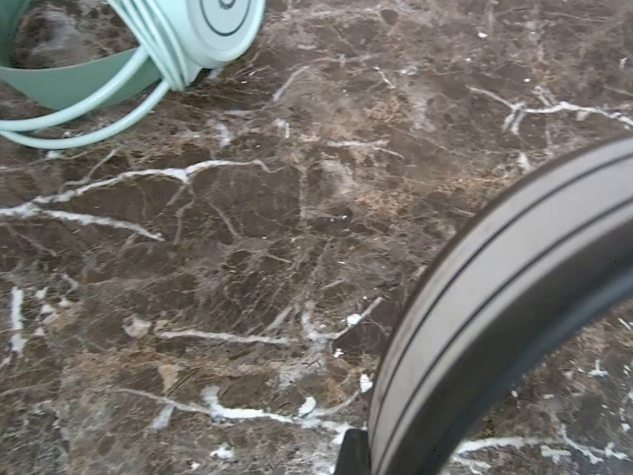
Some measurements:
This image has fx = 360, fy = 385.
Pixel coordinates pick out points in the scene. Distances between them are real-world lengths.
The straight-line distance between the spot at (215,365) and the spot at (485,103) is 11 inches.
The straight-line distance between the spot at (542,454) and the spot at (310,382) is 6 inches.
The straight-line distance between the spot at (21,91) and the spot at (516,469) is 16 inches.
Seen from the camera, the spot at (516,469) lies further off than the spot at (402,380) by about 6 inches.
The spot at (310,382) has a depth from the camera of 9 inches.
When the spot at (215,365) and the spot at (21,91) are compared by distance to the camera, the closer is the spot at (215,365).
